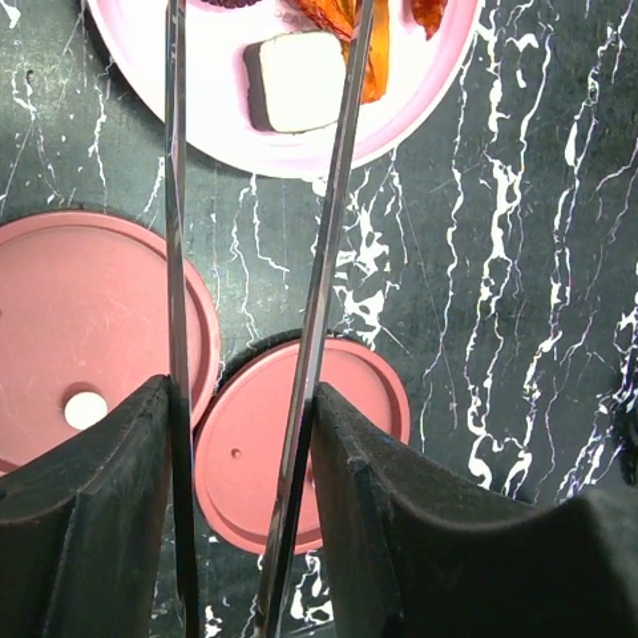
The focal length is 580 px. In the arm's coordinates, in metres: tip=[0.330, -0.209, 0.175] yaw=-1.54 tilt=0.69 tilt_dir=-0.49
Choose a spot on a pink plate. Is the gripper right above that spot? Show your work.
Pink plate: at (269, 153)
Going straight down, the gripper lands at: (124, 275)
Gap right in the picture ≈ 0.070 m
Gap up in the picture ≈ 0.058 m
Picture right, in the arm's axes = (cos(yaw), sin(yaw)) = (cos(-1.54), sin(-1.54)) = (0.031, -1.000)
Picture up, in the arm's axes = (-sin(yaw), cos(yaw)) = (1.000, 0.031)
Move = gap right · picture right + gap up · picture up = 0.070 · (0.031, -1.000) + 0.058 · (1.000, 0.031) = (0.060, -0.068) m
New position = tip + move = (0.330, -0.209) + (0.060, -0.068) = (0.390, -0.277) m
Length of the move = √(0.060² + (-0.068)²) = 0.091 m
Lined up (within 0.02 m)? 0.091 ≥ 0.02, so no
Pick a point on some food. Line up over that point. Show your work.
Food: at (295, 63)
Going straight down, the gripper lands at: (124, 275)
Gap right in the picture ≈ 0.076 m
Gap up in the picture ≈ 0.098 m
Picture right, in the arm's axes = (cos(yaw), sin(yaw)) = (cos(-1.54), sin(-1.54)) = (0.031, -1.000)
Picture up, in the arm's axes = (-sin(yaw), cos(yaw)) = (1.000, 0.031)
Move = gap right · picture right + gap up · picture up = 0.076 · (0.031, -1.000) + 0.098 · (1.000, 0.031) = (0.100, -0.073) m
New position = tip + move = (0.330, -0.209) + (0.100, -0.073) = (0.430, -0.282) m
Length of the move = √(0.100² + (-0.073)²) = 0.124 m
Lined up before moving (within 0.02 m)? 0.124 ≥ 0.02, so no
